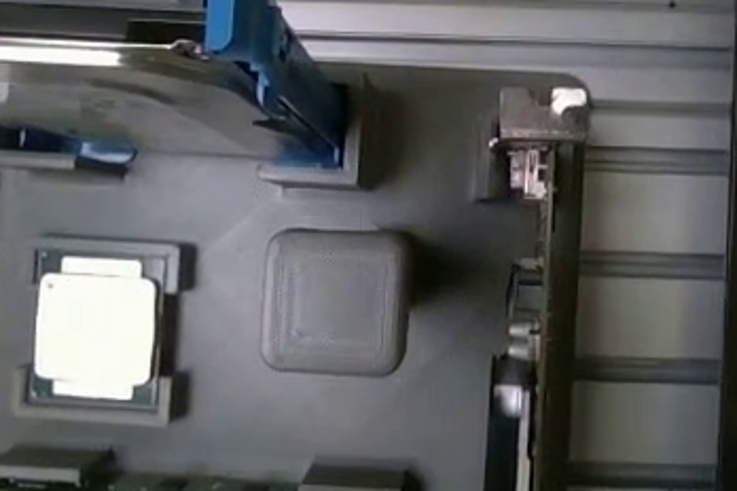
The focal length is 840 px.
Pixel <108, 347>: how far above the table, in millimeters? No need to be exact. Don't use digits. twenty-three millimetres
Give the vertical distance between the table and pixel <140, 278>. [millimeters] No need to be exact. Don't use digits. twenty-two millimetres
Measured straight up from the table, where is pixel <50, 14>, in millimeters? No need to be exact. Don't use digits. one hundred fifty-eight millimetres
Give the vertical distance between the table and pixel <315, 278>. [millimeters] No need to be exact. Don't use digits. one hundred forty-seven millimetres
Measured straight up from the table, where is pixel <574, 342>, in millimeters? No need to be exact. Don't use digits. zero millimetres
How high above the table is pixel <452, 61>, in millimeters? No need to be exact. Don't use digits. zero millimetres
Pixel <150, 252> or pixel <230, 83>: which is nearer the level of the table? pixel <150, 252>
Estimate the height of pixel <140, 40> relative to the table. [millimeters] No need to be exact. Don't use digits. one hundred fifty-eight millimetres
